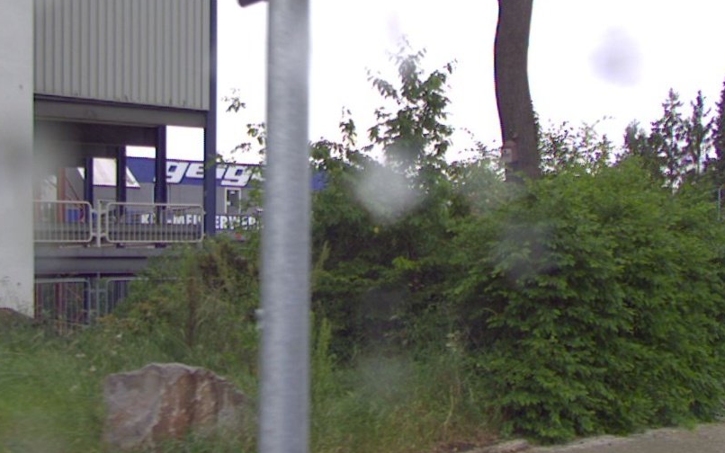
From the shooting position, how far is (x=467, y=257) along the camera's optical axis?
30.4 ft

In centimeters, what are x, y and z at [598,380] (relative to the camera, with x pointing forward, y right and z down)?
(860, 216, 139)

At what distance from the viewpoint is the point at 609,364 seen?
8.62 meters

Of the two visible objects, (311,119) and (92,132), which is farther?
(92,132)

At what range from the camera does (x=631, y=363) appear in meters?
8.93

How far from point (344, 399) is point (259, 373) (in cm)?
81

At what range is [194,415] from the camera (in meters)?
6.02

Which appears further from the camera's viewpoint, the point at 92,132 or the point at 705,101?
the point at 705,101

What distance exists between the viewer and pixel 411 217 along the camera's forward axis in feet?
31.8

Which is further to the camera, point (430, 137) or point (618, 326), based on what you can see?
point (430, 137)

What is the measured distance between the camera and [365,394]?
24.8ft

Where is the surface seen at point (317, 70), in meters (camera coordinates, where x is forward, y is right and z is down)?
(2.73, -0.14, -0.45)

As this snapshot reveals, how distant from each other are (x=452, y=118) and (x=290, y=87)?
7.42m

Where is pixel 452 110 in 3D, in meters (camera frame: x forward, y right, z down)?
(10.22, 0.96, -1.23)

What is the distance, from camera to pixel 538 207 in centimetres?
860

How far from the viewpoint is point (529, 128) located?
527 inches

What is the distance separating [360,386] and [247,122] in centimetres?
719

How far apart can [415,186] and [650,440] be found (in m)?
3.47

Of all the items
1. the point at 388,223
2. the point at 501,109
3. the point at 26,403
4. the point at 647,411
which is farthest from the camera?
the point at 501,109

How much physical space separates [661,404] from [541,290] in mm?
2239

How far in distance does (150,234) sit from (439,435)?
1200 cm

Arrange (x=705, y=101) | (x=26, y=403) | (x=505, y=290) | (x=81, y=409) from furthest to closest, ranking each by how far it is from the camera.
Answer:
(x=705, y=101), (x=505, y=290), (x=26, y=403), (x=81, y=409)

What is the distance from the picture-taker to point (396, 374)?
7.64 m
